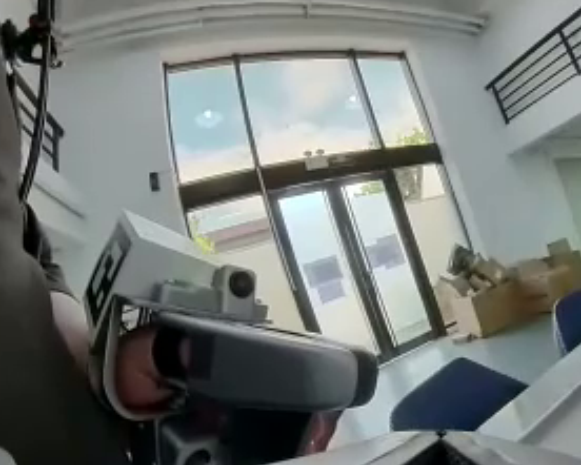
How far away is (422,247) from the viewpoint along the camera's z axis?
3949 millimetres

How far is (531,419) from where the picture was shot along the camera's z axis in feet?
1.211

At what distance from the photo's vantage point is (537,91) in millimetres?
3539

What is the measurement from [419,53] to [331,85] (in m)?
1.501

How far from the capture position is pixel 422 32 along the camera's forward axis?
451.7cm

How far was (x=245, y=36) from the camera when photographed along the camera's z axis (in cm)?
422.1

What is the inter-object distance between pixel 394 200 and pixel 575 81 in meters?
2.966

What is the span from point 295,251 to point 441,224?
1.996 metres

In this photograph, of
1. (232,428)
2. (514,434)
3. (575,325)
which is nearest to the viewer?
(232,428)

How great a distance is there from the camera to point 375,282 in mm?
3799

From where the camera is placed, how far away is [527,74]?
3.663 meters

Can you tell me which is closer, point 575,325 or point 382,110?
point 575,325

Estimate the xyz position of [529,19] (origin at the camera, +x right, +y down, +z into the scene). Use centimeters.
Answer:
(301.7, -331.9, 337.0)

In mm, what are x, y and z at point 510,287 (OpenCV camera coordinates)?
(2452, 597, 2993)

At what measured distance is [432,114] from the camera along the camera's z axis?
4.277 metres

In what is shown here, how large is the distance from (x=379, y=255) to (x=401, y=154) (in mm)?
1480

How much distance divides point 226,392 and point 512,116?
5513 mm

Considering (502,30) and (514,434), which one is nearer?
(514,434)

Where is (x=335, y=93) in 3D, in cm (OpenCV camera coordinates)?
(52.1, -193.5, 443.1)

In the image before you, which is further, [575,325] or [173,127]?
[173,127]

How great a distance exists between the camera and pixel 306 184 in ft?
13.303

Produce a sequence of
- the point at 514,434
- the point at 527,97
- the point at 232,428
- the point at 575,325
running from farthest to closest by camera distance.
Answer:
the point at 527,97
the point at 575,325
the point at 514,434
the point at 232,428

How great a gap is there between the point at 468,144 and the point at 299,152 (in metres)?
2.403
